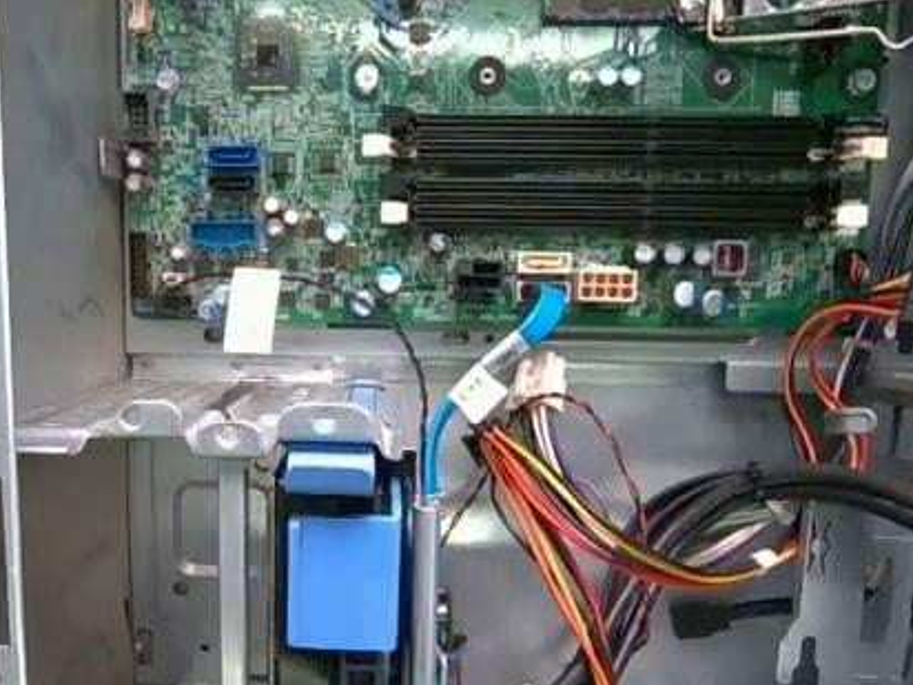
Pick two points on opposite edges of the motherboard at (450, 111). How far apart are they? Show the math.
Physical size ≈ 24.3 cm
Endpoints: (127, 111), (876, 111)
Size in the image = 876 − 127 = 749 px
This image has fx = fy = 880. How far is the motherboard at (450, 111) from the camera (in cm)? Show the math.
Distance from the camera = focal length × physical size ÷ size in the image = 880 × 24.3 ÷ 749 = 28.6 cm
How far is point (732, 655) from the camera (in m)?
0.326
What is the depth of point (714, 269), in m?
0.284
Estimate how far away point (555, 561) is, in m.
0.250
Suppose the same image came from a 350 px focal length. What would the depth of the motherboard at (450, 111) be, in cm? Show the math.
Distance from the camera = focal length × physical size ÷ size in the image = 350 × 24.3 ÷ 749 = 11.4 cm
